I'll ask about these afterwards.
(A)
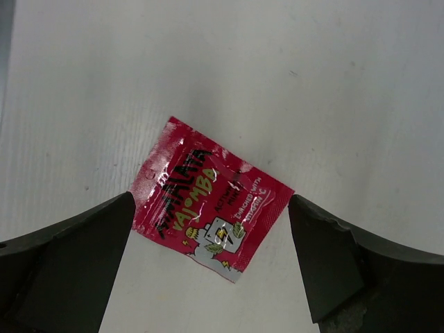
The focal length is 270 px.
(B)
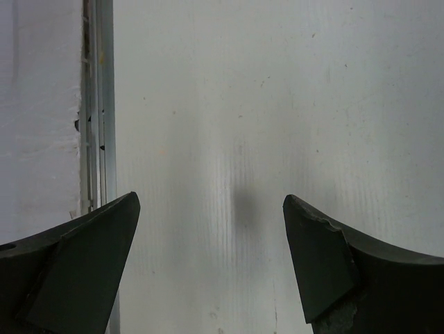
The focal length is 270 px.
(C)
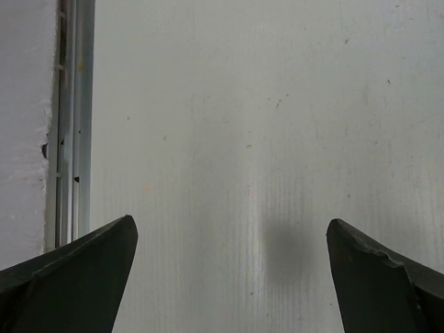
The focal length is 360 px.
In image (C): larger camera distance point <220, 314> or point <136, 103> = point <136, 103>
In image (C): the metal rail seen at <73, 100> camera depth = 31 cm
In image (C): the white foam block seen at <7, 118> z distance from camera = 34 cm
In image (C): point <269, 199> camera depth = 23 cm
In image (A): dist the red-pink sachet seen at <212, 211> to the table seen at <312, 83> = 12 cm
